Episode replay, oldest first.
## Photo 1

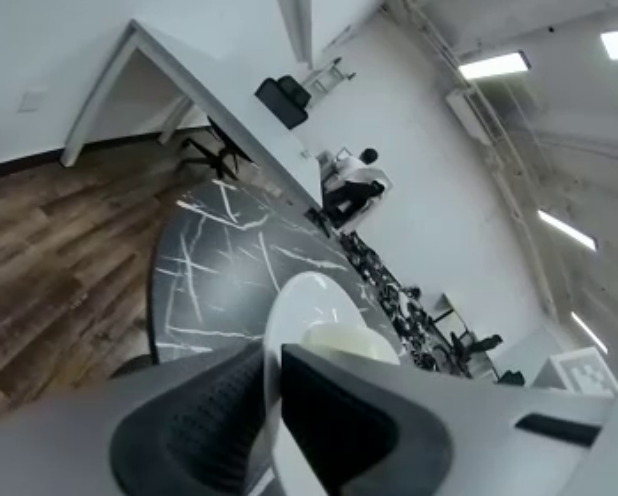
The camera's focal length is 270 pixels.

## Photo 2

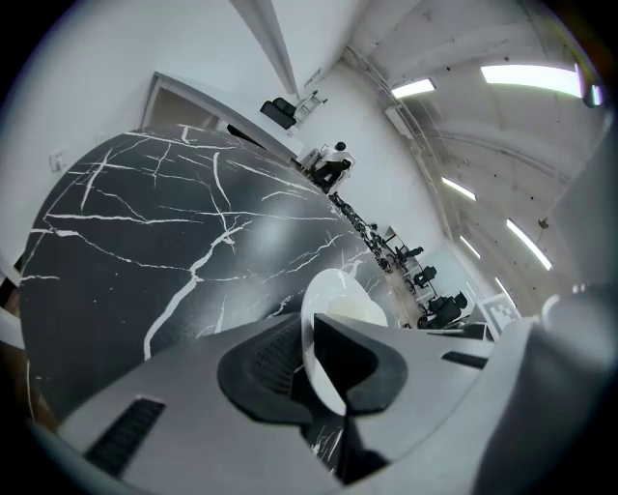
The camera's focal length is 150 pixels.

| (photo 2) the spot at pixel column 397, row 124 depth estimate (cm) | 291 |
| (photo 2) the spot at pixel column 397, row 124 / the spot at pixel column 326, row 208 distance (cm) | 453 |
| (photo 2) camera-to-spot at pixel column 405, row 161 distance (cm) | 375 |
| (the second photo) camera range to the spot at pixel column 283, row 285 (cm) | 18 |
